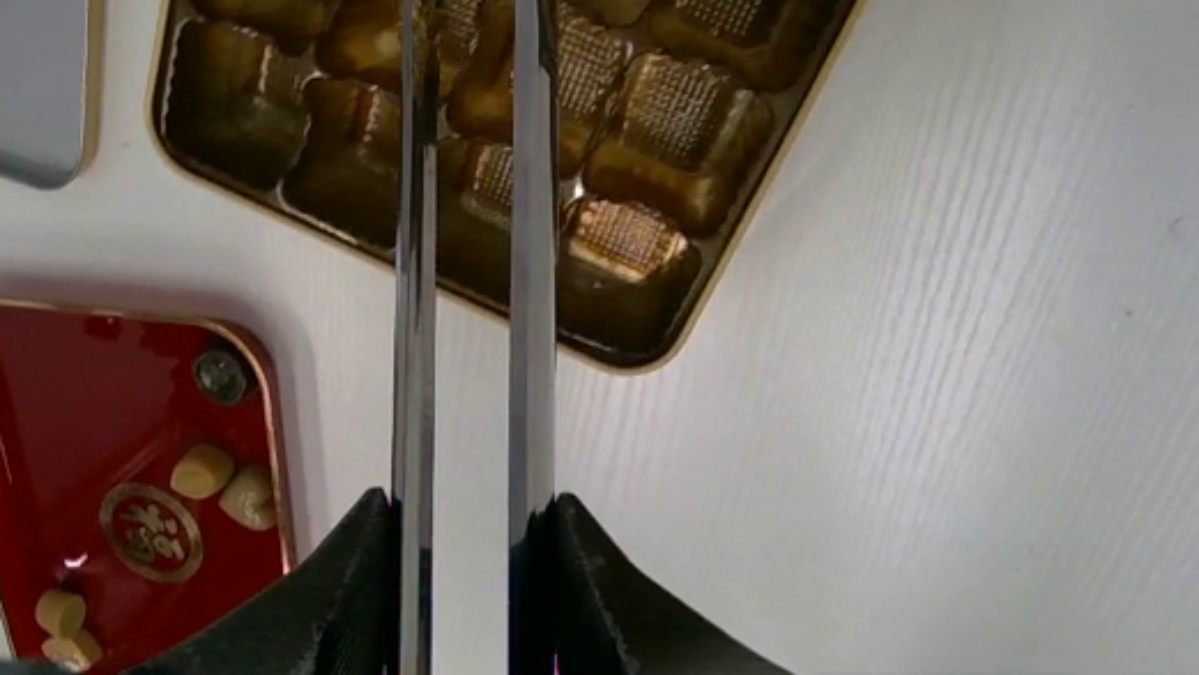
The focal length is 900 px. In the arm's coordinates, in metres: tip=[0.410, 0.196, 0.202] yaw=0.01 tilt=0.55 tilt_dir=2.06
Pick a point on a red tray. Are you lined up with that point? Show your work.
Red tray: at (74, 408)
Going straight down, the gripper lands at: (621, 259)
Gap right in the picture ≈ -0.244 m
Gap up in the picture ≈ -0.091 m
Picture right, in the arm's axes = (cos(yaw), sin(yaw)) = (cos(0.01), sin(0.01)) = (1.000, 0.010)
Picture up, in the arm's axes = (-sin(yaw), cos(yaw)) = (-0.010, 1.000)
Move = gap right × picture right + gap up × picture up = -0.244 × (1.000, 0.010) + (-0.091) × (-0.010, 1.000) = (-0.243, -0.093) m
New position = tip + move = (0.410, 0.196) + (-0.243, -0.093) = (0.167, 0.103) m
Distance to move = √((-0.243)² + (-0.093)²) = 0.260 m
Lined up (within 0.02 m)? 0.260 ≥ 0.02, so no
